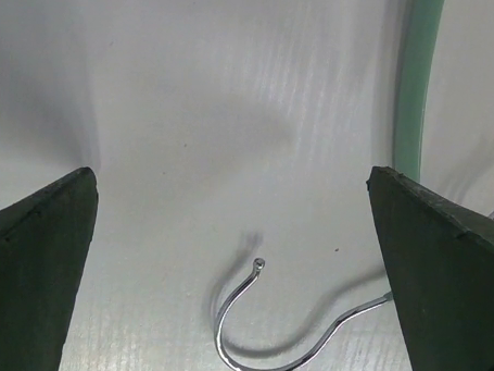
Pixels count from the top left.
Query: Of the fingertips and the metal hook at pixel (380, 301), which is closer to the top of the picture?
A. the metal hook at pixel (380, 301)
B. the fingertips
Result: B
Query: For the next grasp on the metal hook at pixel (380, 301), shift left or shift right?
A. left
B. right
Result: B
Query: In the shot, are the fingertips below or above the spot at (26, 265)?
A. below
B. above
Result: B
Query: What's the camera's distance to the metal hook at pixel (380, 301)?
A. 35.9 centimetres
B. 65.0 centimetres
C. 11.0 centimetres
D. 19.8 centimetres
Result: D
